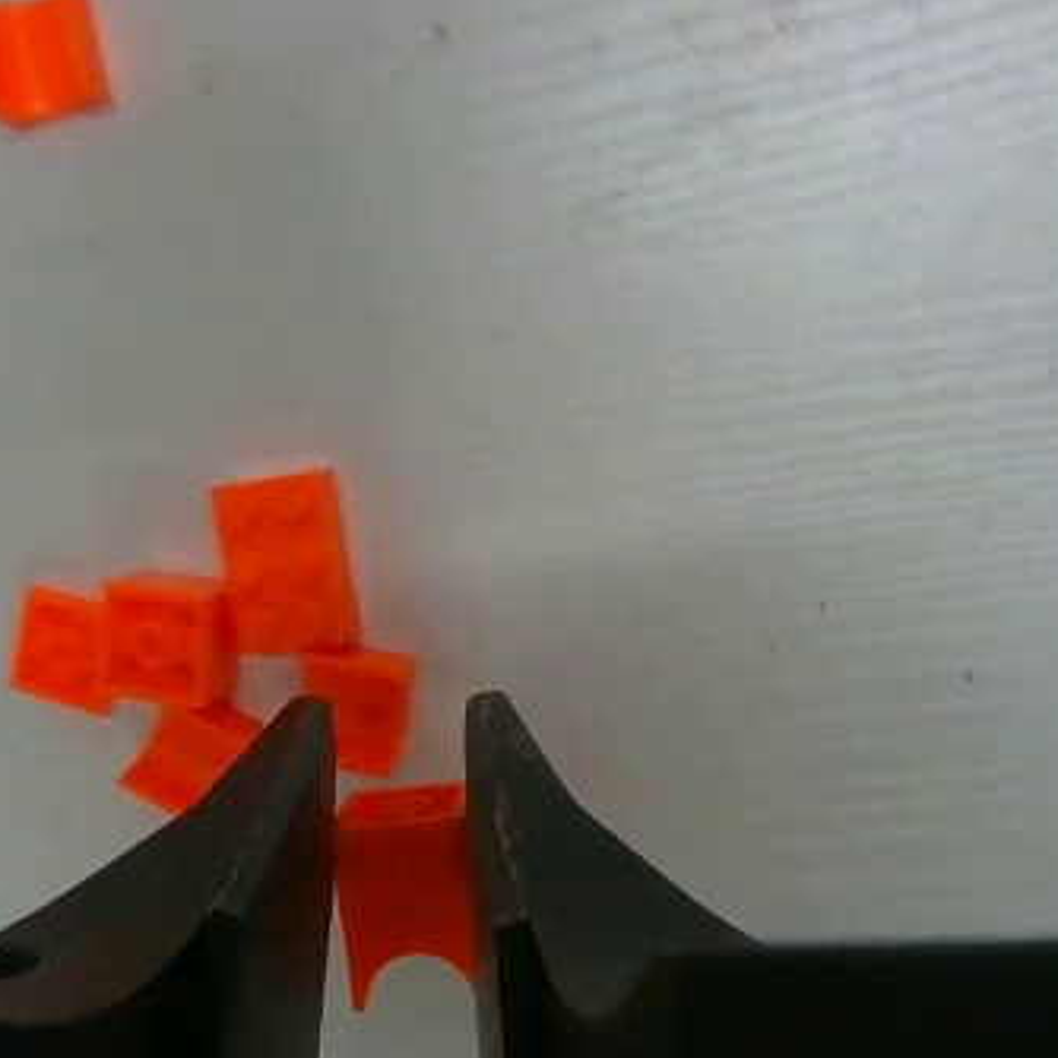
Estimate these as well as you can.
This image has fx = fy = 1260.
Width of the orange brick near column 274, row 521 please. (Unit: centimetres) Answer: 1.6
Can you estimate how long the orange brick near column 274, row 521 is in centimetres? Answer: 2.3
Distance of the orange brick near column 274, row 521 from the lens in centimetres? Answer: 17.1
